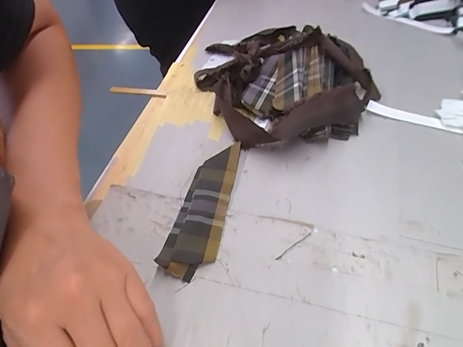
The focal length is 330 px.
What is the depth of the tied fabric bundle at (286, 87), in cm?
39.5
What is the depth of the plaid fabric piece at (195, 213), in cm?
28.7
